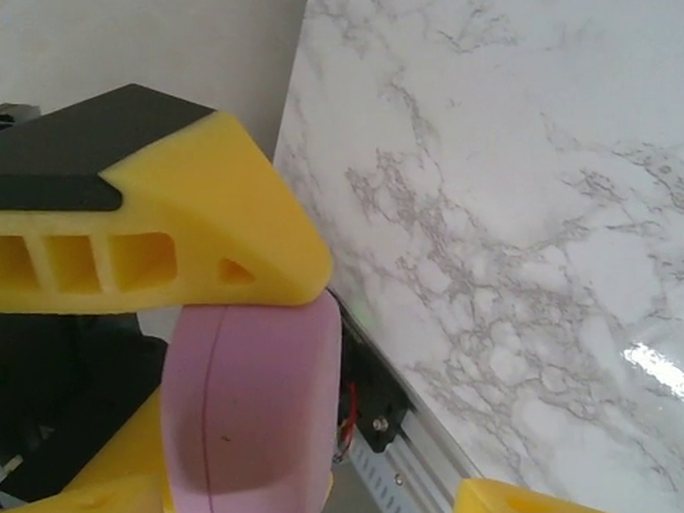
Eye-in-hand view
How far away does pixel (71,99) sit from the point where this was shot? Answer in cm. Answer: 59.3 cm
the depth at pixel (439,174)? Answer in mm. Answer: 434 mm
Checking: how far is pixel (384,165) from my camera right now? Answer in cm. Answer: 49.4 cm
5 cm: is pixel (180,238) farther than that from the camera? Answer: yes
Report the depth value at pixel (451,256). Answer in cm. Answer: 42.4 cm
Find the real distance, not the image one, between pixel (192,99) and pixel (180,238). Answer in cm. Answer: 62.1 cm
